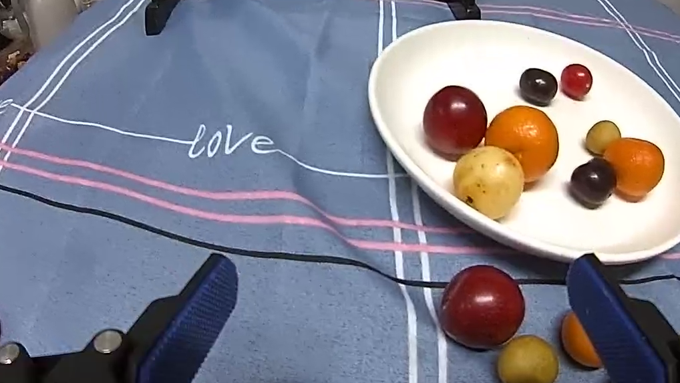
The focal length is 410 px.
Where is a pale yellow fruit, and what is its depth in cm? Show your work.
Position in the image: (489, 181)
Endpoints: (459, 159), (520, 198)
Apparent size = √((520 - 459)² + (198 - 159)²) = 72 px
Real size ≈ 3.8 cm
Distance from the camera = focal length · real size / apparent size = 410 · 3.8 / 72 = 21.6 cm
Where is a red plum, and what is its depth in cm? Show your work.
Position in the image: (455, 120)
Endpoints: (425, 143), (481, 101)
Apparent size = √((481 - 425)² + (143 - 101)²) = 70 px
Real size ≈ 4.2 cm
Distance from the camera = focal length · real size / apparent size = 410 · 4.2 / 70 = 24.6 cm
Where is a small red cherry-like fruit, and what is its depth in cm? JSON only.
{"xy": [576, 81], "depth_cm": 32.2}
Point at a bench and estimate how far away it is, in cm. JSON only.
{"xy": [200, 222], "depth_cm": 20.2}
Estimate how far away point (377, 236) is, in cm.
21.4
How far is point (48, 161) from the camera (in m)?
0.205
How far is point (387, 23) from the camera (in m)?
0.406
